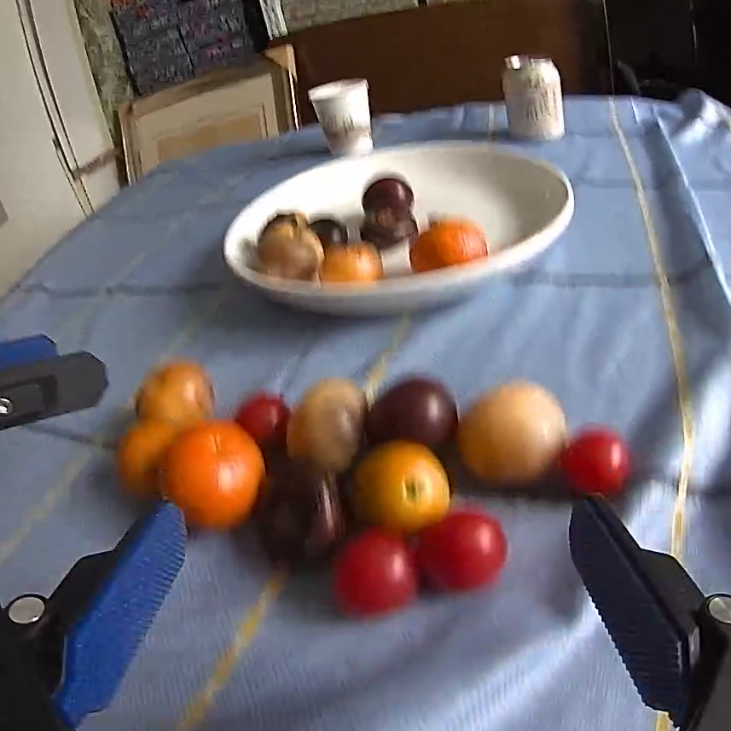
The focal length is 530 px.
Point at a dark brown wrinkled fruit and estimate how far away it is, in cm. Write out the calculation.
Pixel: (416, 409)
Edges: (369, 409), (457, 415)
Size in pixels = sqrt((457 - 369)^2 + (415 - 409)^2) = 88 px
Physical size ≈ 3.7 cm
Distance = focal length * physical size / size in pixels = 530 * 3.7 / 88 = 22.3 cm
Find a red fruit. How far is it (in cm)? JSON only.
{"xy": [596, 463], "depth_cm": 18.6}
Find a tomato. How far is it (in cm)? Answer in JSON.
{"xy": [374, 571], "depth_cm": 16.5}
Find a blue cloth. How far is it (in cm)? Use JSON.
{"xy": [710, 310], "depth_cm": 25.4}
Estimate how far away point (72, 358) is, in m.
0.152
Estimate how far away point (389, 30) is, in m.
1.220
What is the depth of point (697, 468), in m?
0.188
